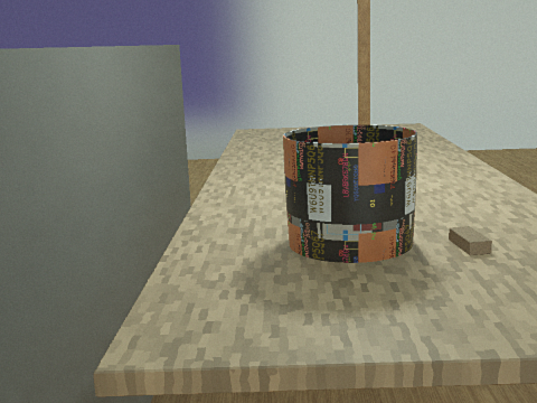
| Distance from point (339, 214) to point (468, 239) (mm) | 211 |
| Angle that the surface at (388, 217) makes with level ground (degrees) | 88 |
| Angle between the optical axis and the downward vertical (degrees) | 76 |
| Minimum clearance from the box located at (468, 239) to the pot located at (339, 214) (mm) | 58 |
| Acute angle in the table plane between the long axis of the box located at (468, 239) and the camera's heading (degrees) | 6 |
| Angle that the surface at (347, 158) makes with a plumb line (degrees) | 0 |
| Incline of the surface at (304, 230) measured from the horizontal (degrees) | 88 |
